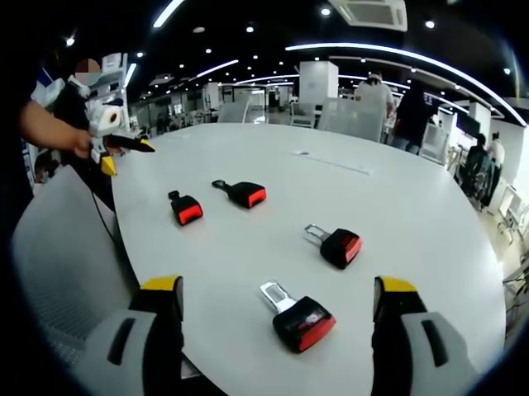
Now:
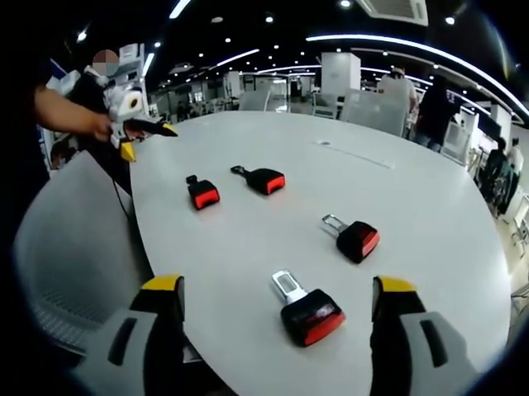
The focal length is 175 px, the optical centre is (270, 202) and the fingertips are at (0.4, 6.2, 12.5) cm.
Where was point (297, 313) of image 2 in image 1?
[289, 321]
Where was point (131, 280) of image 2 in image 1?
[119, 296]
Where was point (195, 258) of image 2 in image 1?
[183, 273]
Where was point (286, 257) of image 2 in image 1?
[272, 268]
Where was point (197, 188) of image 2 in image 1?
[179, 204]
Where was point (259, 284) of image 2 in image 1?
[247, 296]
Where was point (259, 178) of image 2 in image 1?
[240, 192]
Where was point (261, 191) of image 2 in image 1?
[243, 205]
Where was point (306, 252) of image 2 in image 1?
[291, 261]
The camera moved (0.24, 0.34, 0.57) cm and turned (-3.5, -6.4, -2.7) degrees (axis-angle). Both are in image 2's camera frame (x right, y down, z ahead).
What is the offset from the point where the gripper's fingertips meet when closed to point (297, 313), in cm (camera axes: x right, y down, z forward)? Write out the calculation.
Match in image 1: (289, 321)
Lens distortion: too large to triangulate
Estimated depth ≈ 13.0 cm
Right of the camera ≈ 2.4 cm
Down from the camera ≈ 9.8 cm
Offset = (right, down, depth) − fingertips = (2.4, 9.8, 13.0) − (0.4, 6.2, 12.5) = (2.0, 3.6, 0.5) cm
Between the fingers? no
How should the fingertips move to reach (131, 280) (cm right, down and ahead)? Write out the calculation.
Match in image 1: (119, 296)
Lens distortion: too large to triangulate
Estimated depth ≈ 16.0 cm
Right of the camera ≈ -18.7 cm
Down from the camera ≈ 10.5 cm
Offset = (right, down, depth) − fingertips = (-18.7, 10.5, 16.0) − (0.4, 6.2, 12.5) = (-19.1, 4.3, 3.5) cm
Between the fingers? no
